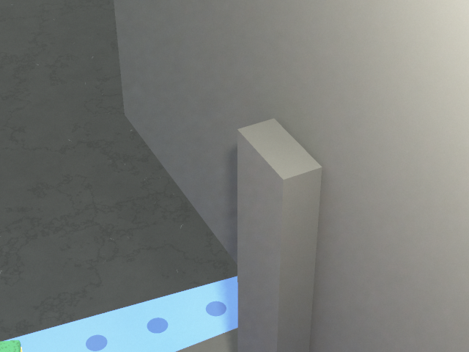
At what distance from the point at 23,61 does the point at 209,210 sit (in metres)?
1.883

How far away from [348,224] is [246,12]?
142mm

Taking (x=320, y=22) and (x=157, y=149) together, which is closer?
(x=320, y=22)

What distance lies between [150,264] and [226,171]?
120.0cm

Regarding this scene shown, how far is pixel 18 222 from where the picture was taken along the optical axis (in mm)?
1920

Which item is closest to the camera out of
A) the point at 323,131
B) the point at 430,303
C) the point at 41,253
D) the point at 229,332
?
the point at 430,303

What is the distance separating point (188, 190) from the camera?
729 millimetres

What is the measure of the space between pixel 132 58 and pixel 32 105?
1.582 m

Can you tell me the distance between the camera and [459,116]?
0.374 meters

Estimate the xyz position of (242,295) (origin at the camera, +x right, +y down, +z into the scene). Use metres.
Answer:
(0.006, 0.081, 0.603)

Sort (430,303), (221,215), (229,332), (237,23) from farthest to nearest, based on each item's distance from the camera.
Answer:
1. (229,332)
2. (221,215)
3. (237,23)
4. (430,303)

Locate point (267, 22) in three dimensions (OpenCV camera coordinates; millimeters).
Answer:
(19, -88, 512)

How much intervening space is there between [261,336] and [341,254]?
11.1 cm

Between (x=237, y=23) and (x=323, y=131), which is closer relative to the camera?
(x=323, y=131)

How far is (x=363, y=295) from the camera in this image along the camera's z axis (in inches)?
19.72

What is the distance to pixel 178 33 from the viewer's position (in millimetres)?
647

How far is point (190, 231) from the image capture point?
6.217ft

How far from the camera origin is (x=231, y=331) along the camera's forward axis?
2.498 feet

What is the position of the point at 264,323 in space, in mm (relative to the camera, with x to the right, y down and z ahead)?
(20, 96, 581)

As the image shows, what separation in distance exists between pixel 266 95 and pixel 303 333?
0.517 ft

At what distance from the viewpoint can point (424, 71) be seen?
388 mm

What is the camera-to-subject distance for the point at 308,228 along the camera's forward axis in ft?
1.714

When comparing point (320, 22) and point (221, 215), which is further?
point (221, 215)
